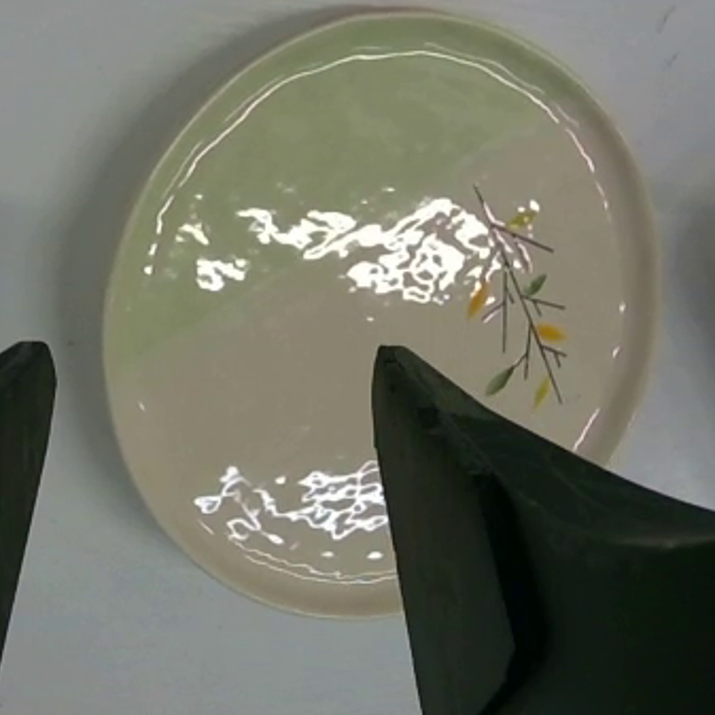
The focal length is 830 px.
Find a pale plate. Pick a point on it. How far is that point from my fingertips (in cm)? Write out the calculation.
Where the fingertips would meet: at (208, 361), depth: about 14.9 cm
Pale plate: at (402, 179), depth: about 27.7 cm
Forward = object depth - fingertip depth = 27.7 - 14.9 = 12.8 cm
Right of the fingertips: about 5.9 cm
Down from the fingertips: about -4.7 cm
Total distance = sqrt(forward^2 + right^2 + down^2) = sqrt(12.8^2 + 5.9^2 + (-4.7)^2) = 14.9 cm
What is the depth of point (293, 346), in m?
0.28
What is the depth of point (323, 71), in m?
0.26
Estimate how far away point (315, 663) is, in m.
0.32
